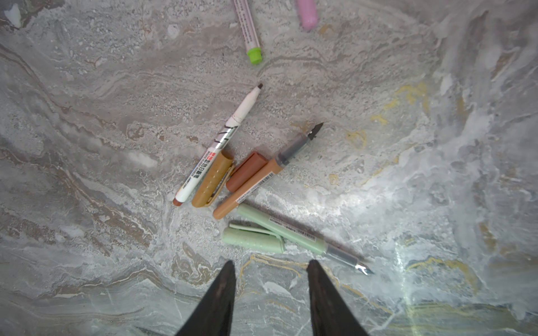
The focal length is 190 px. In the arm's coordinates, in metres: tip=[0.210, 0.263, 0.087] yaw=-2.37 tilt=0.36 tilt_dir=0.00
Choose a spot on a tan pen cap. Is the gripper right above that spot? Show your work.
Tan pen cap: pixel (212, 181)
Going straight down, the gripper lands at: (290, 206)
Offset right in the image ≈ -0.067 m
Offset up in the image ≈ 0.020 m
Image right, in the arm's axes = (cos(yaw), sin(yaw)) = (cos(-2.37), sin(-2.37)) = (-0.717, -0.697)
Image up, in the arm's axes = (-sin(yaw), cos(yaw)) = (0.697, -0.717)
Move = offset right × image right + offset up × image up = -0.067 × (-0.717, -0.697) + 0.020 × (0.697, -0.717) = (0.062, 0.032) m
Target = tip + move = (0.210, 0.263) + (0.062, 0.032) = (0.272, 0.295) m
Length of the move = √(0.062² + 0.032²) = 0.070 m
Lined up (within 0.02 m)? 0.070 ≥ 0.02, so no
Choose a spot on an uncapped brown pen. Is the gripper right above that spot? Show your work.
Uncapped brown pen: pixel (247, 188)
Going straight down, the gripper lands at: (290, 206)
Offset right in the image ≈ -0.035 m
Offset up in the image ≈ 0.017 m
Image right, in the arm's axes = (cos(yaw), sin(yaw)) = (cos(-2.37), sin(-2.37)) = (-0.717, -0.697)
Image up, in the arm's axes = (-sin(yaw), cos(yaw)) = (0.697, -0.717)
Move = offset right × image right + offset up × image up = -0.035 × (-0.717, -0.697) + 0.017 × (0.697, -0.717) = (0.037, 0.012) m
Target = tip + move = (0.210, 0.263) + (0.037, 0.012) = (0.247, 0.275) m
Length of the move = √(0.037² + 0.012²) = 0.039 m
Lined up (within 0.02 m)? 0.039 ≥ 0.02, so no
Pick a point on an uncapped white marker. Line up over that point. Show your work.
Uncapped white marker: pixel (216, 146)
Going straight down, the gripper lands at: (290, 206)
Offset right in the image ≈ -0.061 m
Offset up in the image ≈ 0.049 m
Image right, in the arm's axes = (cos(yaw), sin(yaw)) = (cos(-2.37), sin(-2.37)) = (-0.717, -0.697)
Image up, in the arm's axes = (-sin(yaw), cos(yaw)) = (0.697, -0.717)
Move = offset right × image right + offset up × image up = -0.061 × (-0.717, -0.697) + 0.049 × (0.697, -0.717) = (0.078, 0.007) m
Target = tip + move = (0.210, 0.263) + (0.078, 0.007) = (0.288, 0.270) m
Length of the move = √(0.078² + 0.007²) = 0.078 m
Lined up already (within 0.02 m)? 0.078 ≥ 0.02, so no
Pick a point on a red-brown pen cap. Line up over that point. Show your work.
Red-brown pen cap: pixel (246, 171)
Going straight down, the gripper lands at: (290, 206)
Offset right in the image ≈ -0.036 m
Offset up in the image ≈ 0.030 m
Image right, in the arm's axes = (cos(yaw), sin(yaw)) = (cos(-2.37), sin(-2.37)) = (-0.717, -0.697)
Image up, in the arm's axes = (-sin(yaw), cos(yaw)) = (0.697, -0.717)
Move = offset right × image right + offset up × image up = -0.036 × (-0.717, -0.697) + 0.030 × (0.697, -0.717) = (0.047, 0.004) m
Target = tip + move = (0.210, 0.263) + (0.047, 0.004) = (0.257, 0.267) m
Length of the move = √(0.047² + 0.004²) = 0.047 m
Lined up already (within 0.02 m)? 0.047 ≥ 0.02, so no
